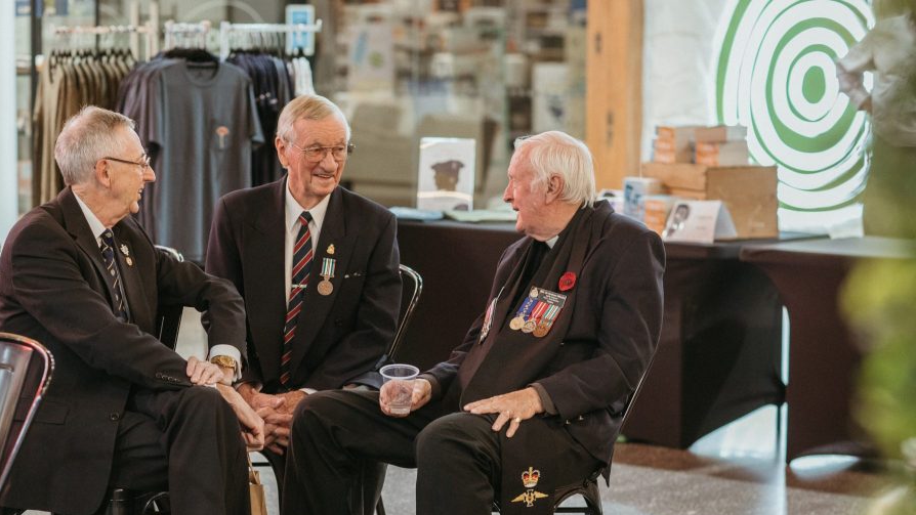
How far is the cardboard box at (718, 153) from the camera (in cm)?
1066.4
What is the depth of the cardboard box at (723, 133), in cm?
1064.1
